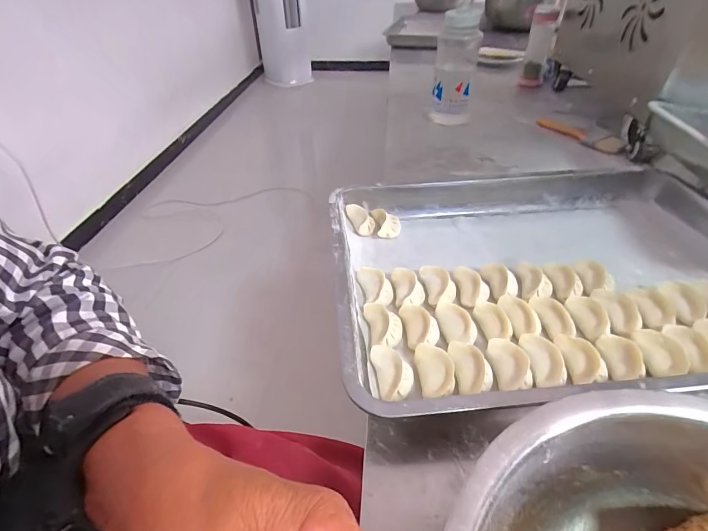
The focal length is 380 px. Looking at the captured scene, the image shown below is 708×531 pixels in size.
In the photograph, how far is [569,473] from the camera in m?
0.247

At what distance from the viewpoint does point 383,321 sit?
0.374 m

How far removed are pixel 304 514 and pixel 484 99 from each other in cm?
110.8

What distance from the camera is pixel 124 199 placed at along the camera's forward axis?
6.111 feet

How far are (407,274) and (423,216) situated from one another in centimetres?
15.7

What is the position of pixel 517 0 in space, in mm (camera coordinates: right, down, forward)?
(644, -1046, 1483)

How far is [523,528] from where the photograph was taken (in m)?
0.235

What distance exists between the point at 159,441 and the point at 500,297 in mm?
342

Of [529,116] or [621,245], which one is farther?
[529,116]

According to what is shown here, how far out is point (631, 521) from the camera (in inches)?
9.76

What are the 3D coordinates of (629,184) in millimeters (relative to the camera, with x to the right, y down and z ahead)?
(403, -119, 549)

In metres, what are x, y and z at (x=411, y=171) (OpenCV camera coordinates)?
(0.108, -0.176, 0.707)

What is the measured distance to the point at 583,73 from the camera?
44.23 inches

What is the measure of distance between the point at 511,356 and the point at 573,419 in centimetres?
10.7

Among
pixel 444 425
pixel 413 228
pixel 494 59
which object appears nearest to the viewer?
pixel 444 425

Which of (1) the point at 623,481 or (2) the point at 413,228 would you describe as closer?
(1) the point at 623,481

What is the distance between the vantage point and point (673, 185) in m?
0.527

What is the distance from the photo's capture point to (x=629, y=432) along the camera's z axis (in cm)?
23.7

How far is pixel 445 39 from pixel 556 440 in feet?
2.732

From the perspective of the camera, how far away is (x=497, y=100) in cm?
106.2

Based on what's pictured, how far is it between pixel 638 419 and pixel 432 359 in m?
0.149

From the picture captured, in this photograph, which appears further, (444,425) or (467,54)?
(467,54)

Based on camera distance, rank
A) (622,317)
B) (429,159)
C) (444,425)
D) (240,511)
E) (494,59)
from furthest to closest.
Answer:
(494,59) → (429,159) → (622,317) → (444,425) → (240,511)
